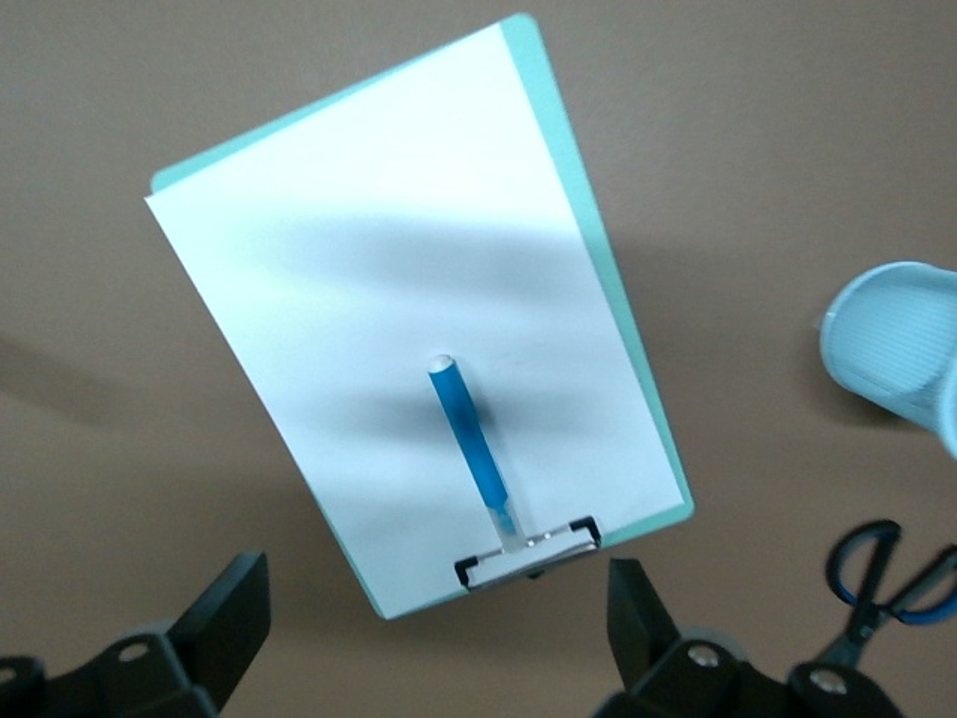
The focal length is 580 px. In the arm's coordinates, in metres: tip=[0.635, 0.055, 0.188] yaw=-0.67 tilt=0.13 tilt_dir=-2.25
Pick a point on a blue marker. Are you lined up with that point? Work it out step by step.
Blue marker: at (443, 373)
Where the gripper would land: (460, 389)
Offset right in the image ≈ -0.010 m
Offset up in the image ≈ 0.010 m
Image right, in the arm's axes = (cos(yaw), sin(yaw)) = (cos(-0.67), sin(-0.67)) = (0.784, -0.621)
Image up, in the arm's axes = (-sin(yaw), cos(yaw)) = (0.621, 0.784)
Move = offset right × image right + offset up × image up = -0.010 × (0.784, -0.621) + 0.010 × (0.621, 0.784) = (-0.002, 0.014) m
Goal = tip + move = (0.635, 0.055) + (-0.002, 0.014) = (0.633, 0.069) m
Length of the move = √((-0.002)² + 0.014²) = 0.014 m
Lined up (within 0.02 m)? 0.014 < 0.02, so yes
